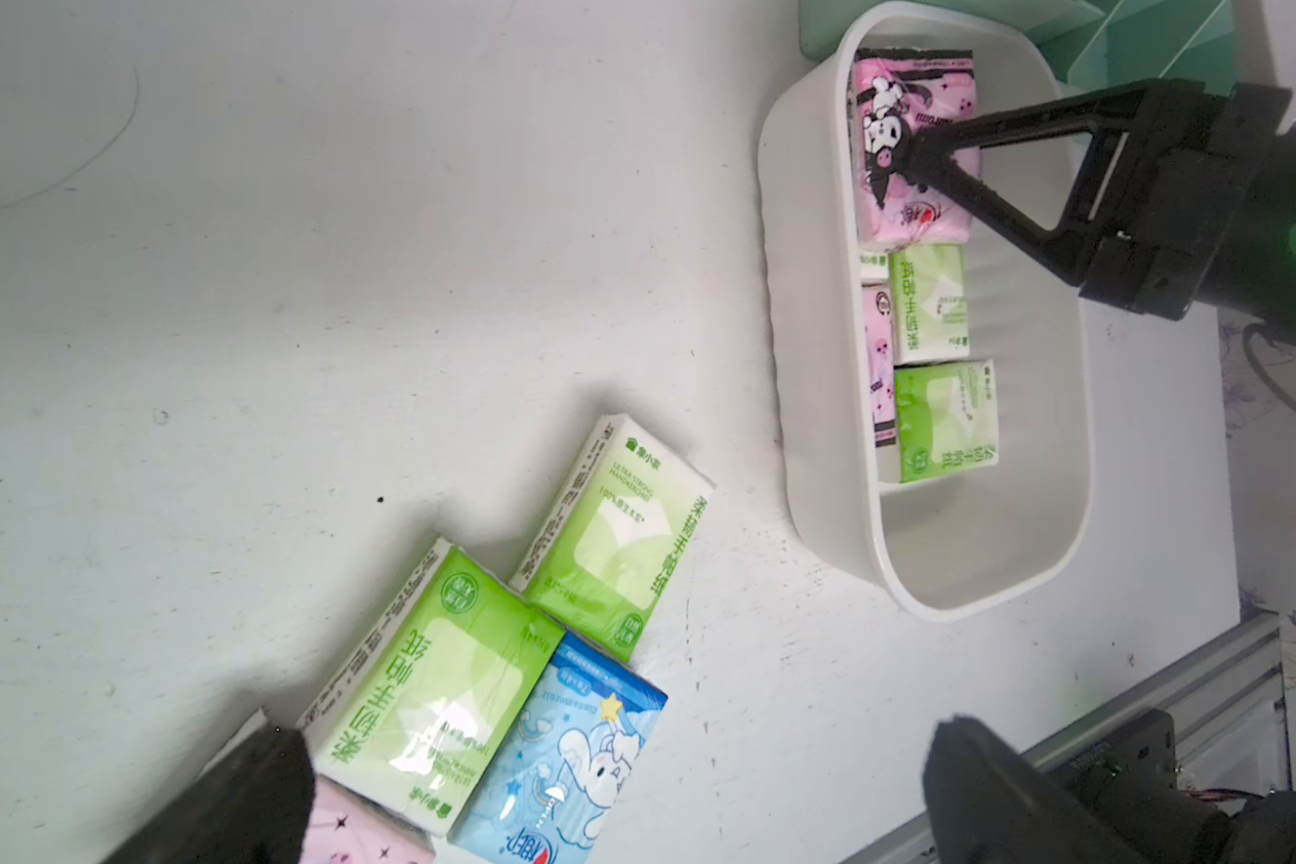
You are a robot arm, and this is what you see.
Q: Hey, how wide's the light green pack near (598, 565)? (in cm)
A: 5
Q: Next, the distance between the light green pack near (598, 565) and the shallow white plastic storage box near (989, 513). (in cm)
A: 23
